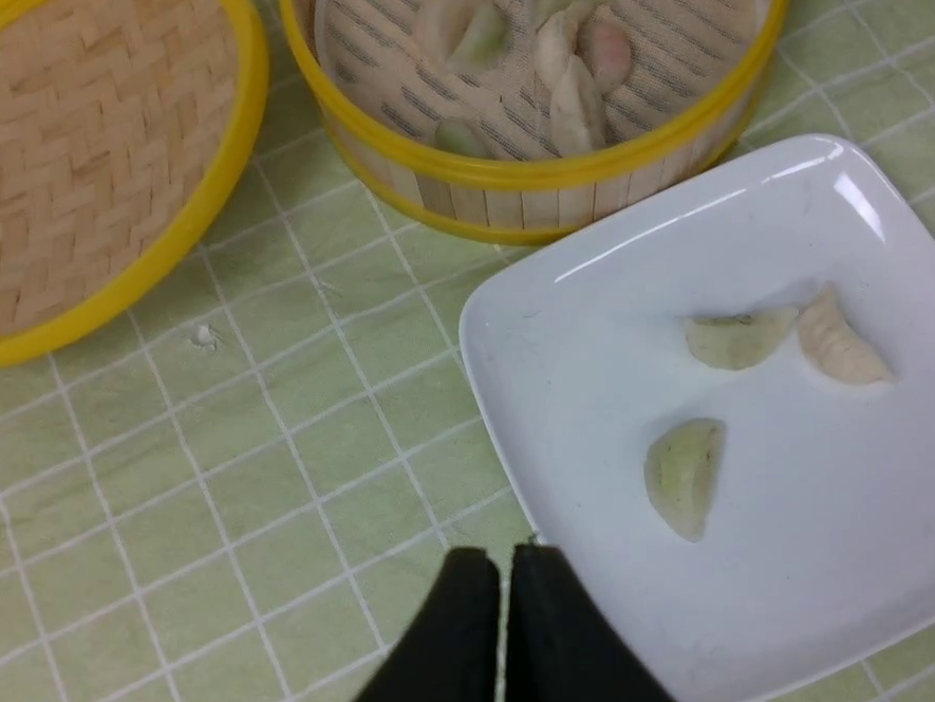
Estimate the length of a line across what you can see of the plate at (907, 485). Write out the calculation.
Actual size ≈ 23.7 cm
Edges: (652, 197), (888, 644)
Size in pixels = √((888 − 652)² + (644 − 197)²) = 505 px
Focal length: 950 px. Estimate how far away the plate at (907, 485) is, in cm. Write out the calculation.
Distance from the camera = focal length × actual size ÷ size in pixels = 950 × 23.7 ÷ 505 = 44.6 cm
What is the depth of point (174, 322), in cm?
50.8
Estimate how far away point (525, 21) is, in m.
0.513
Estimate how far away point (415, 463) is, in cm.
47.1
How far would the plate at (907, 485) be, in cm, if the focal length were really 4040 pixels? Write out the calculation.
Distance from the camera = focal length × actual size ÷ size in pixels = 4040 × 23.7 ÷ 505 = 189.6 cm
